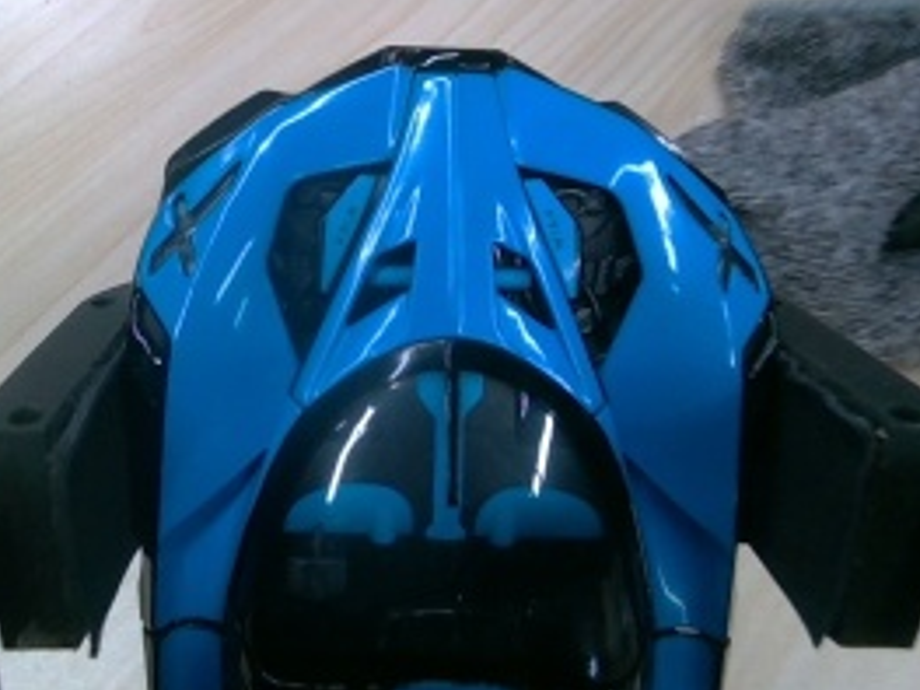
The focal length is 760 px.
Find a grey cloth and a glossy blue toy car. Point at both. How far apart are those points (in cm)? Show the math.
Grey cloth: pixel (851, 127), depth ≈ 17.8 cm
Glossy blue toy car: pixel (453, 299), depth ≈ 6.7 cm
Offset in the image plane ≈ 11.5 cm
Depth offset = 17.8 - 6.7 = 11.1 cm
Straight-line distance = √(offset in the image plane² + depth offset²) = √(11.5² + 11.1²) = 16.0 cm
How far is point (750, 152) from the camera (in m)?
0.186
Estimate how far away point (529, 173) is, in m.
0.070
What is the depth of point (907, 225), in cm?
17.3
